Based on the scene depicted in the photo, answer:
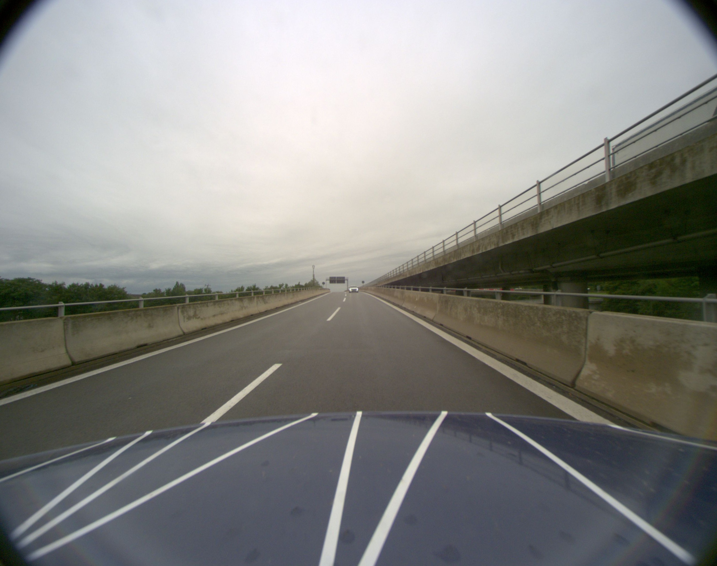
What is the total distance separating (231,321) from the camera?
36.8ft

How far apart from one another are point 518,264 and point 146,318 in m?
17.1

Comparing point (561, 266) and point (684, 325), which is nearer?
point (561, 266)

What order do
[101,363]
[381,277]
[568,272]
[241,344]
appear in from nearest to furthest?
[101,363], [241,344], [568,272], [381,277]

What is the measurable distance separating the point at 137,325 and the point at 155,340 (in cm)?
69

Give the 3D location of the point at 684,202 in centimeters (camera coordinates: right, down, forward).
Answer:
(709, -181, 550)

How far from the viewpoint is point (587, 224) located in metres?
6.56

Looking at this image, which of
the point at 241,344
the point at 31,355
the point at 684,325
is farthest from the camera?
the point at 684,325

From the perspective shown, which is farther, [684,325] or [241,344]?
[684,325]

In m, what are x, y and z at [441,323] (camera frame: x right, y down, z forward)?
(2.75, 1.26, 8.45)

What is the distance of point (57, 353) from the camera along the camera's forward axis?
16.5 feet

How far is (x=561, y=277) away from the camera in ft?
40.4

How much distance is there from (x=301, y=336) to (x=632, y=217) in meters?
9.93

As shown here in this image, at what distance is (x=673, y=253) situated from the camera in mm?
7636

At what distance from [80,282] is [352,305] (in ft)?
269

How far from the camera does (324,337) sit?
26.3 feet

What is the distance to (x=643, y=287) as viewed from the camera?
2739 inches

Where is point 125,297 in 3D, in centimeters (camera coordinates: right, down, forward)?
(-6327, 315, 6786)

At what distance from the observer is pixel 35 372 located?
182 inches

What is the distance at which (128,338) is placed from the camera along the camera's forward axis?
6497 mm

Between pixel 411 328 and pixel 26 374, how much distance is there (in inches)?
353

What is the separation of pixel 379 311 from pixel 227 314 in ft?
25.8

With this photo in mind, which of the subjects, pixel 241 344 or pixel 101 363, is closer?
pixel 101 363
